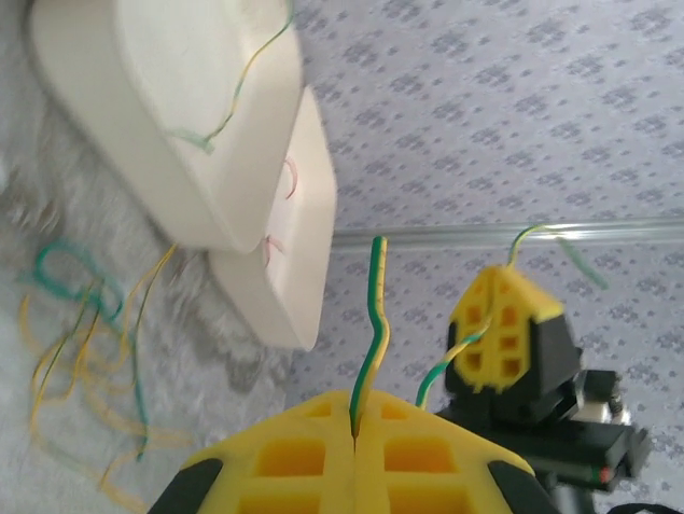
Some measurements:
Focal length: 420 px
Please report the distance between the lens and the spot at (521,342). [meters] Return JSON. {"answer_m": 0.197}
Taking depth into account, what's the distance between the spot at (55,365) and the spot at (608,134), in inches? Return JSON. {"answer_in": 32.0}
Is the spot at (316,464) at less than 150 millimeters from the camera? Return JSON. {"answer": true}
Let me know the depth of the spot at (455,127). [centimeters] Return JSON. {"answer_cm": 71.8}
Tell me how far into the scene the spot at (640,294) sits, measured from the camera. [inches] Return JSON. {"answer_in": 31.3}
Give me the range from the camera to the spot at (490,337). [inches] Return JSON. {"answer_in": 8.2}
